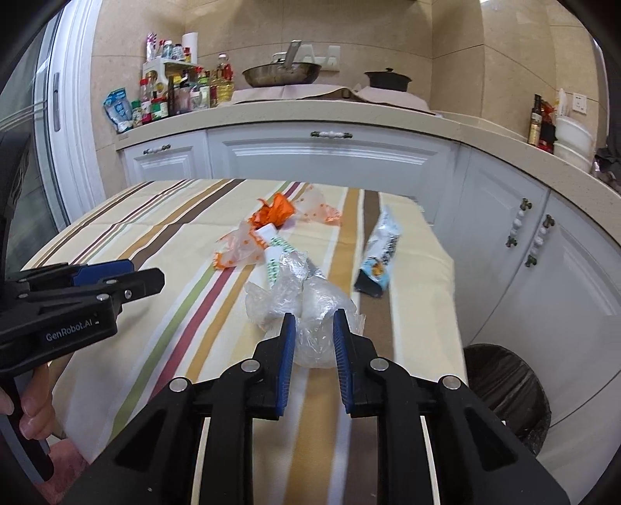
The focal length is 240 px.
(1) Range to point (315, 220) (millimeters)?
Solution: 327 mm.
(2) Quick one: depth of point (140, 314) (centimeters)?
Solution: 18.1 cm.
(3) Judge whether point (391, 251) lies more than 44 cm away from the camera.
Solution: Nope.
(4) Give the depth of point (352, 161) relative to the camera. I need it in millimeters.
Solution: 659 mm.
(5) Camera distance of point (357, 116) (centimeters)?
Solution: 56.5 cm.
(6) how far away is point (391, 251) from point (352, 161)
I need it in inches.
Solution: 20.4 in.
